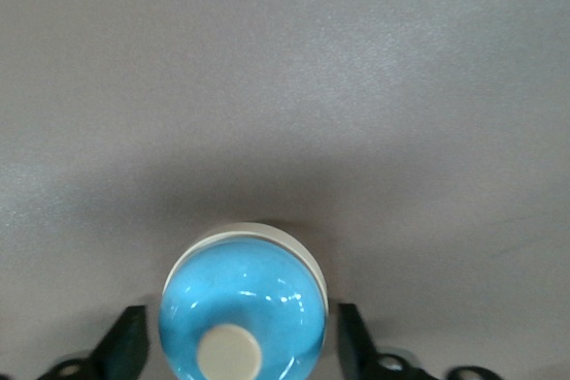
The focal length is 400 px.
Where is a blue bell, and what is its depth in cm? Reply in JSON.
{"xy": [242, 315], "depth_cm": 12.2}
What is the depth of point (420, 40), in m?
0.144
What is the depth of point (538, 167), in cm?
14.6
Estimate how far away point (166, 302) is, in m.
0.134
